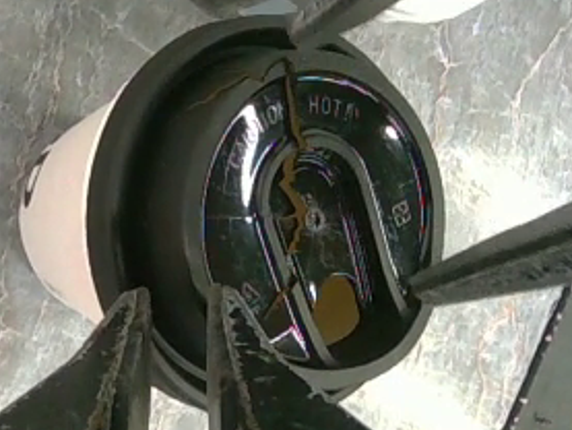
Q1. How far from the camera would you say point (244, 104) is? Answer in a sentence.
A1. Its depth is about 161 mm.

Q2. How far from the camera would you say the black lid seen at (306, 222) is? Answer in a sentence.
A2. Its depth is about 174 mm.

Q3. How far from the camera would you say point (525, 193) is? Answer in a sentence.
A3. Its depth is about 389 mm.

Q4. How far from the camera would you say point (496, 327) is? Answer in a sentence.
A4. Its depth is about 378 mm.

Q5. How far from the camera would you say point (283, 3) is? Answer in a sentence.
A5. Its depth is about 251 mm.

Q6. How far from the camera would you say point (172, 158) is? Answer in a sentence.
A6. Its depth is about 159 mm.

Q7. How far away from the viewer does point (203, 242) sit? Tell me briefly.
A7. 155 mm.

